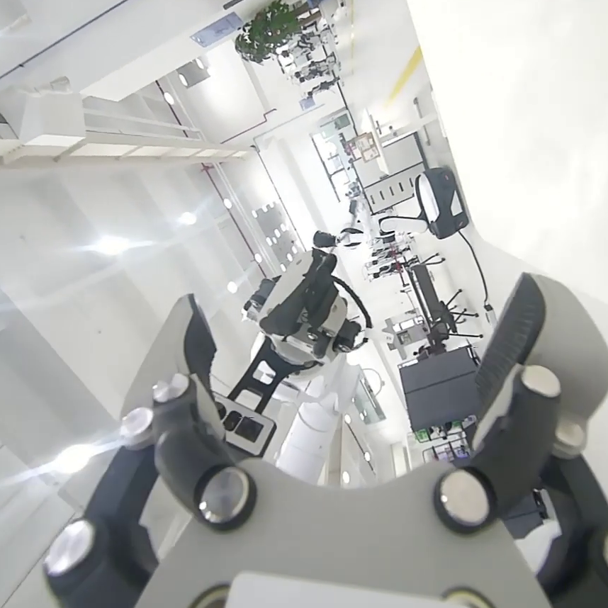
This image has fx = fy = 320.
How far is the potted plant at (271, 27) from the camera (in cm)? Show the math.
Real size ≈ 106.6 cm
Edge pixels: (240, 55), (295, 7)
Apparent size = √((295 - 240)² + (55 - 7)²) = 73 px
Depth = focal length × real size / apparent size = 320 × 106.6 / 73 = 467.3 cm
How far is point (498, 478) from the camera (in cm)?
6.3
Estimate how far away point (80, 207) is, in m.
4.793
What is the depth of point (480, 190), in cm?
56.3
